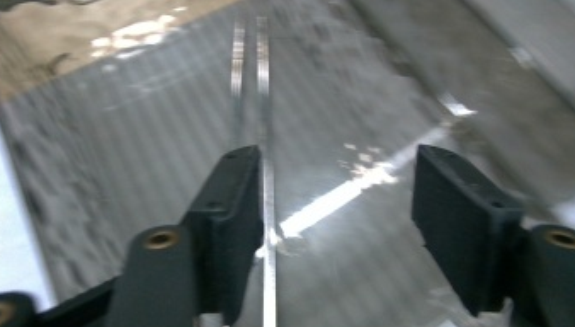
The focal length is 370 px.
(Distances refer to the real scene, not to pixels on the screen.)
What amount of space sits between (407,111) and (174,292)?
16.5 cm

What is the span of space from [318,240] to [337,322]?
0.04 metres

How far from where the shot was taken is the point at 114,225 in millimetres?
201

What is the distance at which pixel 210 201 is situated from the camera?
0.250 feet

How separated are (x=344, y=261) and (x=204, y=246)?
13.3cm

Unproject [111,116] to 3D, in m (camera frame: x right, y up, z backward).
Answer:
(-0.106, 0.028, -0.227)

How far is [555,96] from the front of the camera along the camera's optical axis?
228 millimetres

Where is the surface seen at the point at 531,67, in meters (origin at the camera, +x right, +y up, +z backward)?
(0.166, 0.065, -0.238)

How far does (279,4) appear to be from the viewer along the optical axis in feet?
0.80

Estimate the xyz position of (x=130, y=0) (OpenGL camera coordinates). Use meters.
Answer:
(-0.102, 0.105, -0.240)

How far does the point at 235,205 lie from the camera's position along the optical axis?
75mm

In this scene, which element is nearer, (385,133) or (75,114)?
(385,133)

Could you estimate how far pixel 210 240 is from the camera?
0.07 metres

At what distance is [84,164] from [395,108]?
0.17 metres

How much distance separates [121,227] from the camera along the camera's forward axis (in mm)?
201

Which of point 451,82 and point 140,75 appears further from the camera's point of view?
point 140,75

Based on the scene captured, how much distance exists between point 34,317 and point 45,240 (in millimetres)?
79

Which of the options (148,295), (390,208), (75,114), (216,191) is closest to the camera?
(148,295)

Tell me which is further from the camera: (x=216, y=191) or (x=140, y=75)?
(x=140, y=75)

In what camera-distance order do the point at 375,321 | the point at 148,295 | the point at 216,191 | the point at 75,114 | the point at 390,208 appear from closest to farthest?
the point at 148,295 → the point at 216,191 → the point at 375,321 → the point at 390,208 → the point at 75,114

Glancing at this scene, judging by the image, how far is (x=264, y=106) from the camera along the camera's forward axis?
0.747 feet

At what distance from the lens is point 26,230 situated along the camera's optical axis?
0.661ft

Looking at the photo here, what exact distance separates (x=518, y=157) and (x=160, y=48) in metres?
0.23
